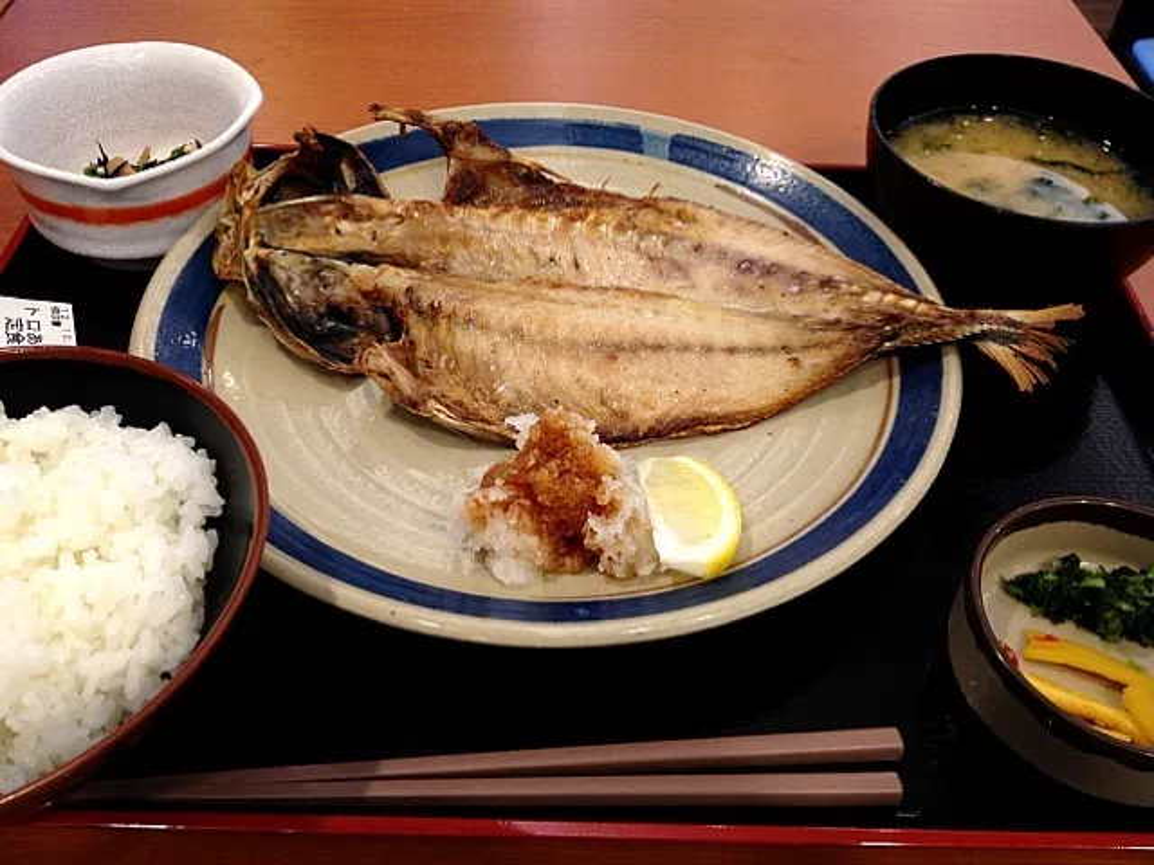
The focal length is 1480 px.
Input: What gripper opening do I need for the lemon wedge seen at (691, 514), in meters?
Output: Just about 0.026 m.
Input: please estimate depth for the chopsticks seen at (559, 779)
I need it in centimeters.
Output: That's 37.8 cm.
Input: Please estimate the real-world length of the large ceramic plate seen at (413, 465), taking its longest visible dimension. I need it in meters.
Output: That's around 0.252 m.
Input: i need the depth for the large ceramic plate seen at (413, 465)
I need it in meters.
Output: It's 0.451 m away.
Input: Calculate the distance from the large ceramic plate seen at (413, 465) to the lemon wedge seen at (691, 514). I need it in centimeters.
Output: Straight line: 8.9 cm.
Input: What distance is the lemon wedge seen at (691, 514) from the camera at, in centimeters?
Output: Looks like 42.1 cm.
